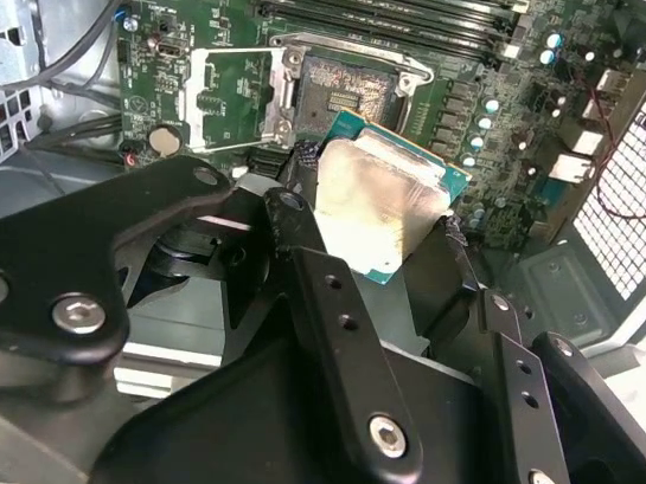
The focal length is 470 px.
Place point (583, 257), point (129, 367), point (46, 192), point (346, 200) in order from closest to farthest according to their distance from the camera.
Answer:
point (346, 200) → point (129, 367) → point (583, 257) → point (46, 192)

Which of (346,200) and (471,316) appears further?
(346,200)

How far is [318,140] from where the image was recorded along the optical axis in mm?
314

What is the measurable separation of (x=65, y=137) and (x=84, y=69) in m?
0.051

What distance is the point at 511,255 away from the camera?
1.184 feet

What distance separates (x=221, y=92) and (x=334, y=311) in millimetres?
257

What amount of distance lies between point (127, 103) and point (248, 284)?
25.2 centimetres

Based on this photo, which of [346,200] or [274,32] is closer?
[346,200]

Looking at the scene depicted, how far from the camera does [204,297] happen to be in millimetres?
272

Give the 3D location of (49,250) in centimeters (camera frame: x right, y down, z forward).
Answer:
(-4.0, 0.1, 7.0)

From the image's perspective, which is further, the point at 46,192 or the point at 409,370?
the point at 46,192

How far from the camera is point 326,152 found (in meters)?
0.134

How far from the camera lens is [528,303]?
0.961 feet

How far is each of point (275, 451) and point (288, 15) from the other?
0.263m

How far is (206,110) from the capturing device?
1.019 ft

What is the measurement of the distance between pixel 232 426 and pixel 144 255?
0.133 ft

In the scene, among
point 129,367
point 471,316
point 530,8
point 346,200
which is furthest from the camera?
point 530,8

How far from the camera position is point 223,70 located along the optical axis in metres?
0.294

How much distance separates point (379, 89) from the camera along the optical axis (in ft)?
0.961

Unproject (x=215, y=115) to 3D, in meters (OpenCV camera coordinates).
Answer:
(-0.071, -0.084, 0.312)

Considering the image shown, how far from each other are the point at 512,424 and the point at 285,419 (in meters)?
0.037

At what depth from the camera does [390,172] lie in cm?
13.6

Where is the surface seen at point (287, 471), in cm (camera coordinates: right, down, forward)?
(-0.5, 3.0, 6.1)
